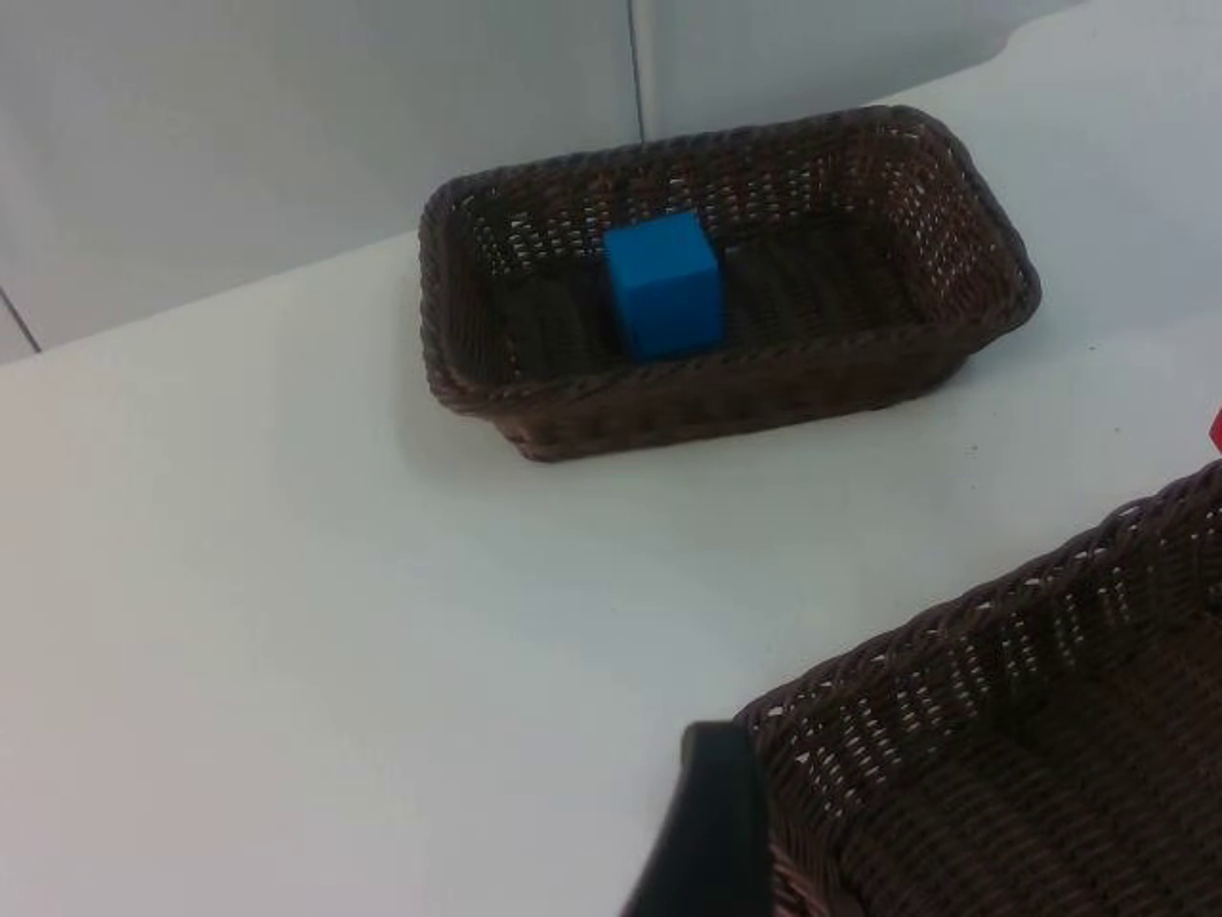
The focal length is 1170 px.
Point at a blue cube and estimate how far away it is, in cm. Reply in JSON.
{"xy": [667, 285], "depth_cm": 58.4}
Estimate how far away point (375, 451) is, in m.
0.620
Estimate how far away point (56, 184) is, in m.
0.641
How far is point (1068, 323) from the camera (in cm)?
62.9
